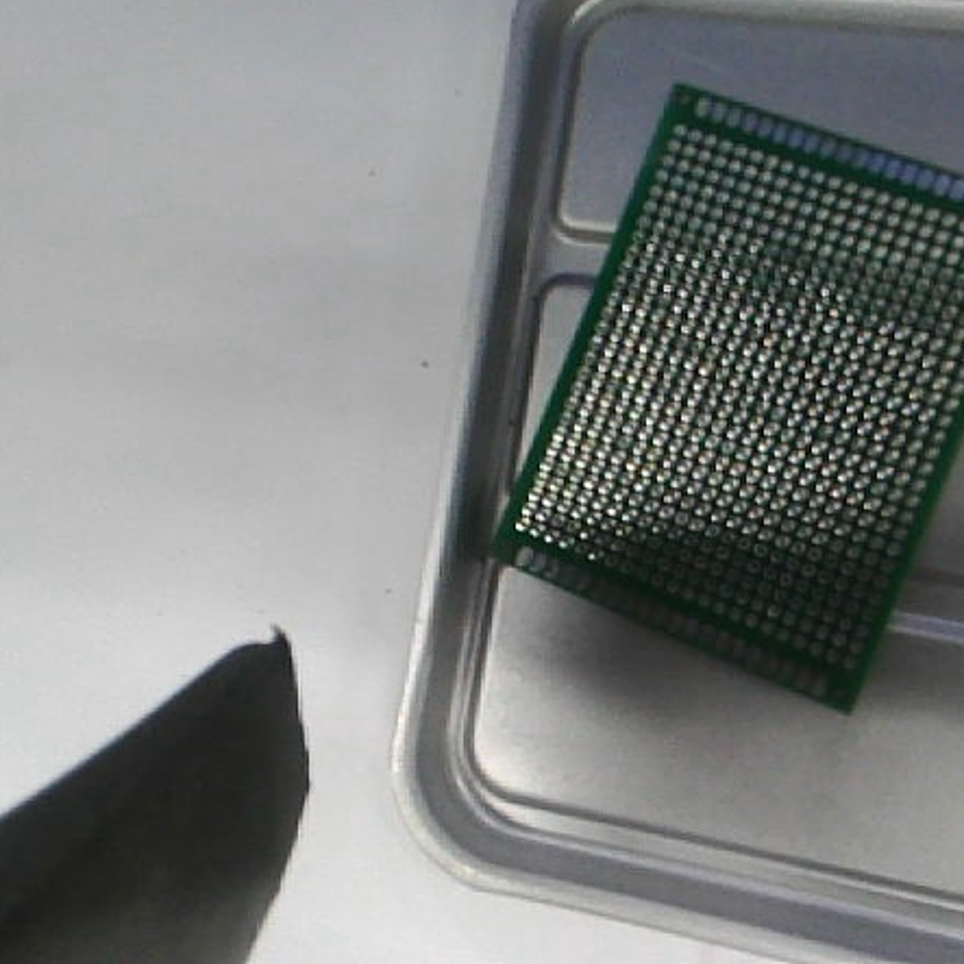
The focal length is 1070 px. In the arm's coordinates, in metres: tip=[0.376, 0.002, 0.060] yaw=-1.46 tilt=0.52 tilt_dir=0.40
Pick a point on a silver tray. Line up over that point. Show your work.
Silver tray: at (582, 762)
Spot straight below the gripper: (697, 668)
Offset right in the picture ≈ -0.019 m
Offset up in the picture ≈ -0.014 m
Picture right, in the arm's axes = (cos(yaw), sin(yaw)) = (cos(-1.46), sin(-1.46)) = (0.111, -0.994)
Picture up, in the arm's axes = (-sin(yaw), cos(yaw)) = (0.994, 0.111)
Move = offset right × picture right + offset up × picture up = -0.019 × (0.111, -0.994) + (-0.014) × (0.994, 0.111) = (-0.016, 0.017) m
New position = tip + move = (0.376, 0.002) + (-0.016, 0.017) = (0.360, 0.019) m
Distance to move = √((-0.016)² + 0.017²) = 0.023 m
Lined up before moving (within 0.02 m)? 0.023 ≥ 0.02, so no
